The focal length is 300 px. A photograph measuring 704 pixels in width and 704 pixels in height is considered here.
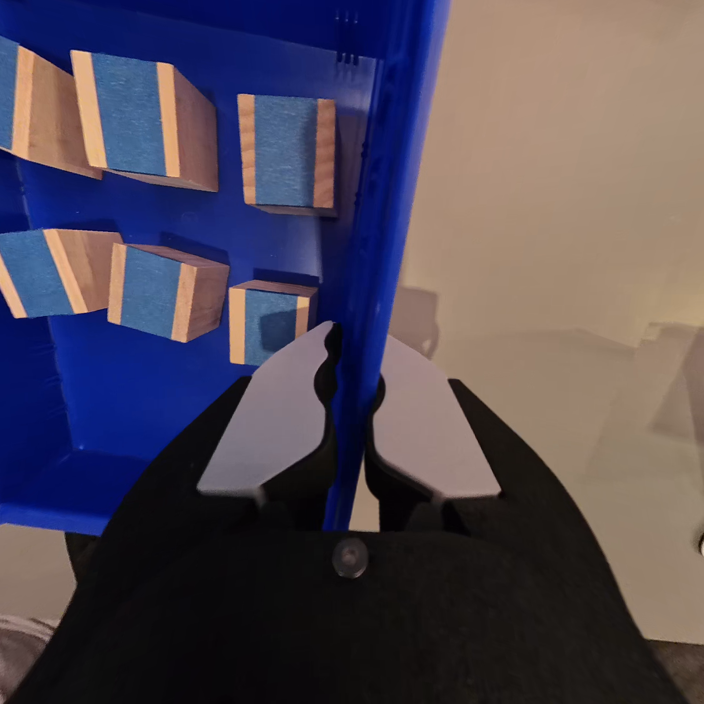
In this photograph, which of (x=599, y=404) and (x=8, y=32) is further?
(x=599, y=404)

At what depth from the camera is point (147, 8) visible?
133 millimetres

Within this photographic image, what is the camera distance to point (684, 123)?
0.150 meters

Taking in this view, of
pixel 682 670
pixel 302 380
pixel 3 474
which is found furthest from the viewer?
pixel 682 670

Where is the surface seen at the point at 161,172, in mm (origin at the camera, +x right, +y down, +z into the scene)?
(-80, -76, 124)

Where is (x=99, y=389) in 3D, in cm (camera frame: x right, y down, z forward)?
(-17.3, 2.6, 20.3)

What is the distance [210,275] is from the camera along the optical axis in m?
0.153

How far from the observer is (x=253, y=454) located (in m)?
0.069

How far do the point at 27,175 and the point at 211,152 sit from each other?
0.345ft

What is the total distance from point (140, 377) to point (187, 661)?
0.203 meters

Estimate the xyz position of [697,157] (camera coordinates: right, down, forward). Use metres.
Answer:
(0.181, -0.102, 0.155)

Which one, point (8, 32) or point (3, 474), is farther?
point (3, 474)

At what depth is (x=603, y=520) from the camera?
0.895 feet

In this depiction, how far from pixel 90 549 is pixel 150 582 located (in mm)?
280

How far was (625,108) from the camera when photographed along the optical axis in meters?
0.149

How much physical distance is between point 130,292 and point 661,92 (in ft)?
0.910

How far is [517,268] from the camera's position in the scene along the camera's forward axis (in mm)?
175

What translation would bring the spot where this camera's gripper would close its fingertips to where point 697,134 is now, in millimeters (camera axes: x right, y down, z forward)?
(178, -102, 9)

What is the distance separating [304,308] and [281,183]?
0.176 feet

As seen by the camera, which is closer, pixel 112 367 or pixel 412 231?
pixel 412 231

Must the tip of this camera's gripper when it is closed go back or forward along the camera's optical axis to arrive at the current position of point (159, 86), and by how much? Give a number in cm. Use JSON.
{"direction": "back", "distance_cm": 2.8}

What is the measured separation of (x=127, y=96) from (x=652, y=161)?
250mm

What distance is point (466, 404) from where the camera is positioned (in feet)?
0.279

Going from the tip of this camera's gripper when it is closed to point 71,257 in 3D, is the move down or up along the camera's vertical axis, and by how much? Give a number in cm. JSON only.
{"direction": "up", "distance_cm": 3.4}

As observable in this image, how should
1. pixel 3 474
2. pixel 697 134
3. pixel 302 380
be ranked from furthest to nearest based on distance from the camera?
pixel 3 474 > pixel 697 134 > pixel 302 380

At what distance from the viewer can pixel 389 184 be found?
78 mm

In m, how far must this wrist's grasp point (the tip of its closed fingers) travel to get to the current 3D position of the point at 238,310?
0.056
